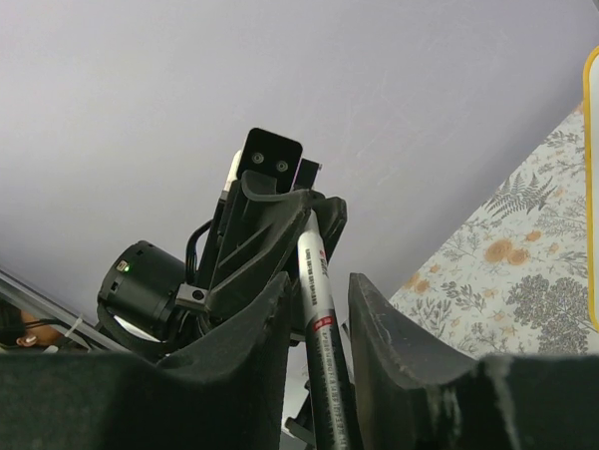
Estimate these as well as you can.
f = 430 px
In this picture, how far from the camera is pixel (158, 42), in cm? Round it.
64 cm.
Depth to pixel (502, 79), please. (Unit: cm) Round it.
73 cm.
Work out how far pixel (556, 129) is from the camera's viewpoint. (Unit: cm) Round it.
71 cm.
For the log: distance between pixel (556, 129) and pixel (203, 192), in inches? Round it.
24 in.
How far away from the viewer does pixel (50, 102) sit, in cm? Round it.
64 cm.
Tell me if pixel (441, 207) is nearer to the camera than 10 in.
No.
